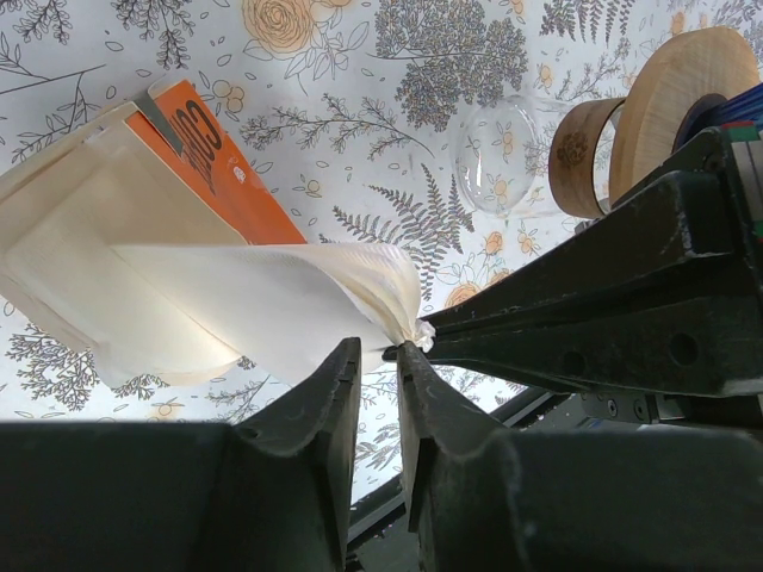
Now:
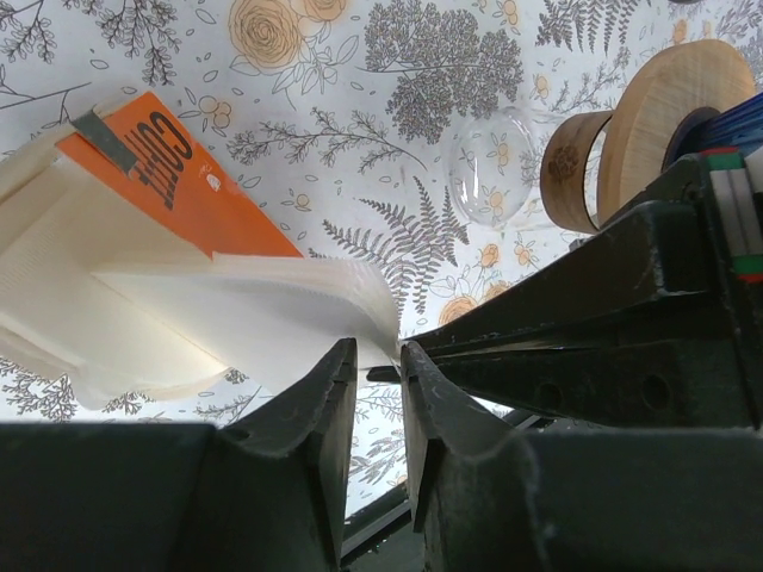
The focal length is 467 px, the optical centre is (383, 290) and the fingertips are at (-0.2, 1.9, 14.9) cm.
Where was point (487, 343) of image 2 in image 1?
[507, 317]
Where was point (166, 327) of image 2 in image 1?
[181, 311]
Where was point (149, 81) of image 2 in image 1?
[163, 64]
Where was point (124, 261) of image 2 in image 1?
[149, 240]
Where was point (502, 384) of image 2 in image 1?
[524, 355]
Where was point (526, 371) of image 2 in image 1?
[548, 341]
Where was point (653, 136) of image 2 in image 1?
[665, 121]
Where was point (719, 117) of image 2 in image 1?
[726, 103]
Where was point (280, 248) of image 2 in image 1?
[294, 233]
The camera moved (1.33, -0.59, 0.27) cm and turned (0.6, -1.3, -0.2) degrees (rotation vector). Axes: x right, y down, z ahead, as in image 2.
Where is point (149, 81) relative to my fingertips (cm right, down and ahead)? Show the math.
Match in image 1: (163, 64)
Lens distortion: small
Corrected for the turn = (163, 64) rotated by (-0.6, 1.3, 0.2) degrees = (178, 72)
Parallax in x = 178 - 149 = 29 px
Pixels from centre = 178 - 383 = -205 px
Depth = (focal length * move right - pixels from centre * move ahead) / parallax = (467 * 1.33 - (-205) * 0.27) / 29 = (621.11 - (-55.35)) / 29 = 676.46 / 29 = 23.3 cm
Right of the camera ≈ -11.8 cm
Down from the camera ≈ -10.6 cm
Offset = (right, down, depth) - fingertips = (-11.8, -10.6, 23.3) - (-0.2, 1.9, 14.9) = (-11.6, -12.5, 8.4) cm
Between the fingers? no
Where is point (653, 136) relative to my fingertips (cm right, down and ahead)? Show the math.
Match in image 1: (665, 121)
Lens distortion: small
Corrected for the turn = (665, 121) rotated by (-0.6, 1.3, 0.2) degrees = (679, 125)
Parallax in x = 679 - 653 = 26 px
Pixels from centre = 679 - 383 = 296 px
Depth = (focal length * move right - pixels from centre * move ahead) / parallax = (467 * 1.33 - 296 * 0.27) / 26 = (621.11 - 79.92) / 26 = 541.19 / 26 = 20.8 cm
Right of the camera ≈ 12.2 cm
Down from the camera ≈ -7.0 cm
Offset = (right, down, depth) - fingertips = (12.2, -7.0, 20.8) - (-0.2, 1.9, 14.9) = (12.4, -8.9, 5.9) cm
Between the fingers? no
